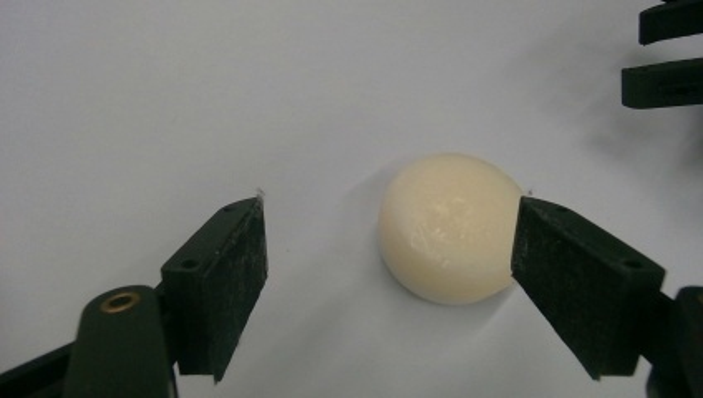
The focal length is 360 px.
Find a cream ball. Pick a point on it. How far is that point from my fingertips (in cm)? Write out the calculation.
Where the fingertips would meet: pixel (382, 223), depth ~ 11.4 cm
Cream ball: pixel (448, 216), depth ~ 14.5 cm
Forward = object depth - fingertip depth = 14.5 - 11.4 = 3.1 cm
Right of the fingertips ~ 2.9 cm
Down from the fingertips ~ -0.1 cm
Total distance = sqrt(forward**2 + right**2 + down**2) = sqrt(3.1**2 + 2.9**2 + (-0.1)**2) = 4.2 cm
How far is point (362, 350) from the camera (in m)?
0.149
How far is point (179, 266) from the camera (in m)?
0.068
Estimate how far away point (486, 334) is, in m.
0.156
